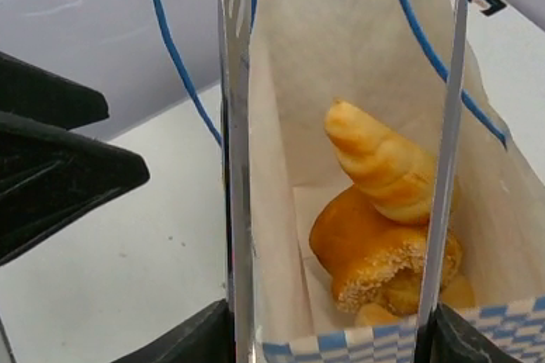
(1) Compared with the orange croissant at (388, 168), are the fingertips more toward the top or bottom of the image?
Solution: bottom
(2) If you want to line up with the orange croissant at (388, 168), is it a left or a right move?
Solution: right
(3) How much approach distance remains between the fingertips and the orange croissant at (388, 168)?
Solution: 19.4 cm
